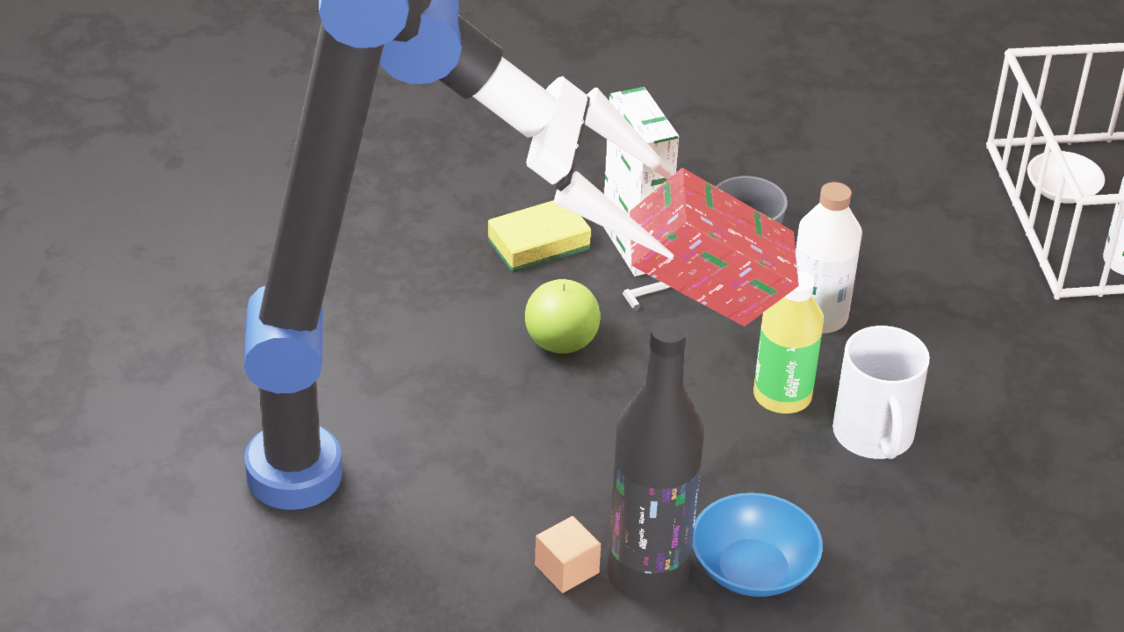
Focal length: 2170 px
(1) How far is the hex key located at (642, 292) from where the picture was taken?
Solution: Around 7.5 ft.
(2) Estimate, in the real 3D scene, the distance from the mug located at (880, 391) to the point at (544, 82).
Solution: Around 2.3 ft.
(3) Camera distance of the block located at (567, 554)?
Solution: Around 6.4 ft.
(4) Report the point-to-point distance between the block located at (567, 554) and the hex key located at (642, 292).
Solution: Around 1.3 ft.
